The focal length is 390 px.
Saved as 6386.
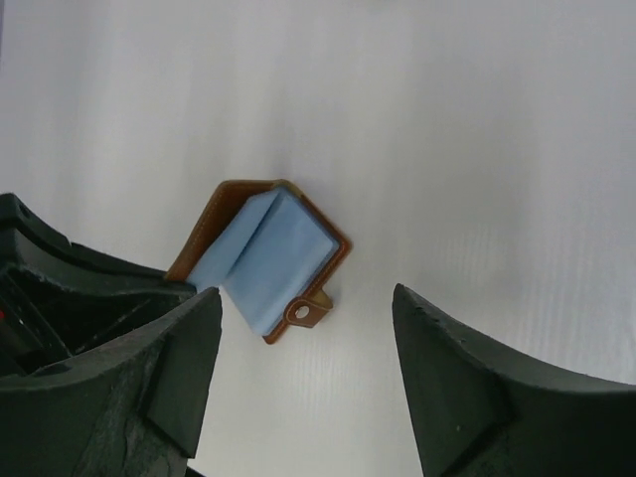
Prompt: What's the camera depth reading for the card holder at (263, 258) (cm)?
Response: 27.9cm.

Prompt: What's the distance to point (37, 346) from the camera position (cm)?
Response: 17.9cm.

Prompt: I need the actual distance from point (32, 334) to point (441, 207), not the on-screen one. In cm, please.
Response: 22.1cm.

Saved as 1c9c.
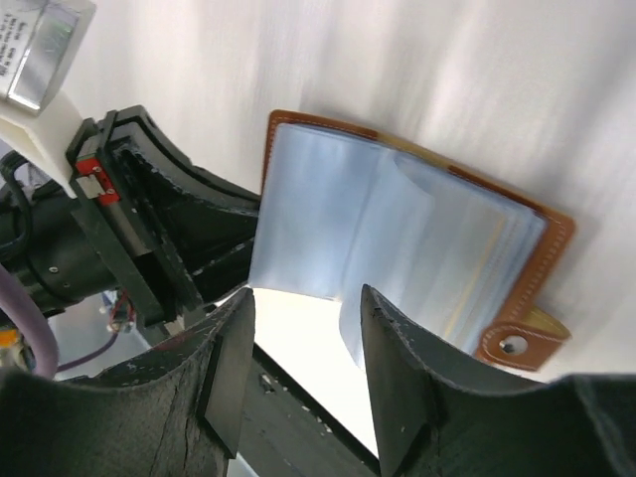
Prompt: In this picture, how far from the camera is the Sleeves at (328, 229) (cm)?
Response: 21.2cm.

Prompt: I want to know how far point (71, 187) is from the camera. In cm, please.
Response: 15.5cm.

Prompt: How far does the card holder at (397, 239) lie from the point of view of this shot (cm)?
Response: 19.3cm.

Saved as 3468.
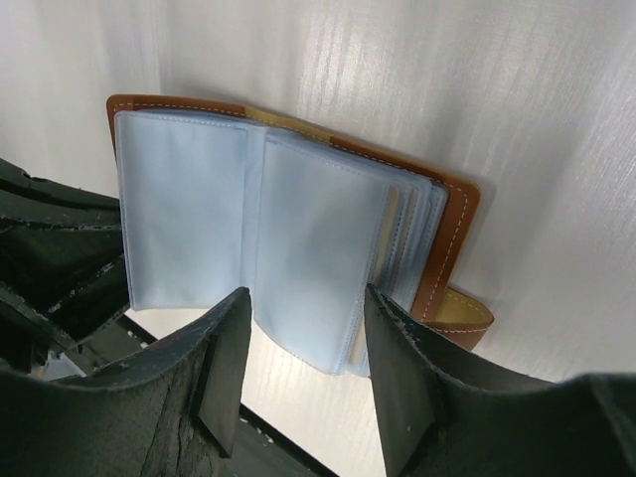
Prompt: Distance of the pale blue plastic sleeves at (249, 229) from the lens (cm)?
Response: 17.4cm.

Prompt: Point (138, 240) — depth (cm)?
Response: 17.3cm.

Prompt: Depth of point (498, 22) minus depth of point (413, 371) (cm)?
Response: 3.0cm.

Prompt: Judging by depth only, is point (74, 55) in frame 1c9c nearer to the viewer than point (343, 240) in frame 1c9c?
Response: Yep.

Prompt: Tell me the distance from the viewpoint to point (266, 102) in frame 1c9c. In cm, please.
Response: 25.2cm.

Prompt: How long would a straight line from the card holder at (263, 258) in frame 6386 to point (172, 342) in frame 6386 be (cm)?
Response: 18.8cm.

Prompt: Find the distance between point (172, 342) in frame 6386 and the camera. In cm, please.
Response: 9.1cm.

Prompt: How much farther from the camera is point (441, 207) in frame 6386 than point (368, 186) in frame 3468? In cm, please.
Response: 10.1cm.

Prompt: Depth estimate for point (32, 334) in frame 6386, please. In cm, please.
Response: 17.3cm.

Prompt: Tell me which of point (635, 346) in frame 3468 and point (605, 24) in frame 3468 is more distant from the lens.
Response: Point (635, 346) in frame 3468.

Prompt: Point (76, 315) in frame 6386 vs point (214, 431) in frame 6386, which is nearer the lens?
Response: Point (76, 315) in frame 6386.

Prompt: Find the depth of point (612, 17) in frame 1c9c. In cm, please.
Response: 13.5cm.

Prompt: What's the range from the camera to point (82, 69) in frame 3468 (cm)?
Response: 22.5cm.

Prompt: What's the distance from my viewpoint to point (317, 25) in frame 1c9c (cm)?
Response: 21.4cm.

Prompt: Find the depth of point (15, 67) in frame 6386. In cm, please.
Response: 59.2cm.

